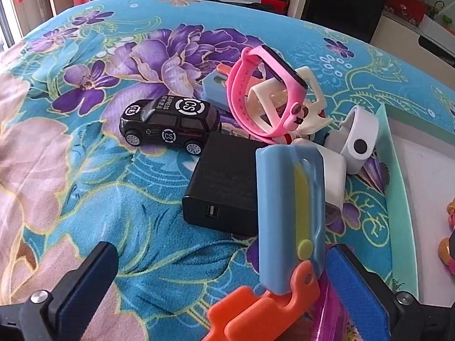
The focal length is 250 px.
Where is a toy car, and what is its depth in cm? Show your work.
Pixel: (171, 126)
Opposite edges: (166, 146), (174, 95)
Apparent size = sqrt((174 - 166)^2 + (146 - 95)^2) = 52 px
Actual size: about 3.6 cm
Depth = focal length * actual size / apparent size = 250 * 3.6 / 52 = 17.3 cm
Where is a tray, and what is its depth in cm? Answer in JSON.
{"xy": [401, 205], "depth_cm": 13.6}
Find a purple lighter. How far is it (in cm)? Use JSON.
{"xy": [323, 335], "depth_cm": 10.2}
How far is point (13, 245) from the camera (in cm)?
11.6
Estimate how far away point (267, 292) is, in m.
0.10
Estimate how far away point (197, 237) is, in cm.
13.8
